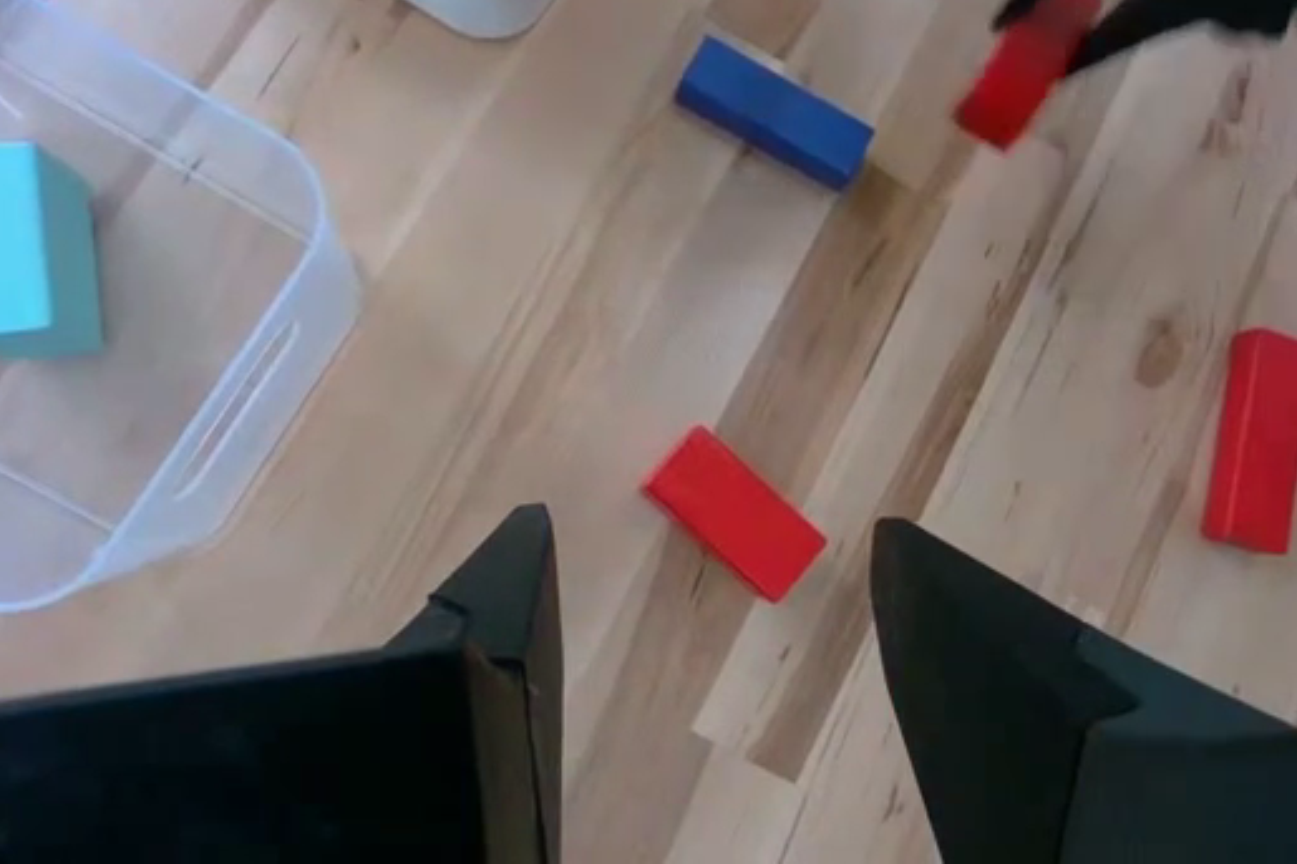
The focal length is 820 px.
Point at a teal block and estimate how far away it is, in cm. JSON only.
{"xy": [11, 243], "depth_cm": 24.6}
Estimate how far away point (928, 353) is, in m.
0.328
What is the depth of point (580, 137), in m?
0.315
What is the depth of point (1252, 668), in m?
0.335
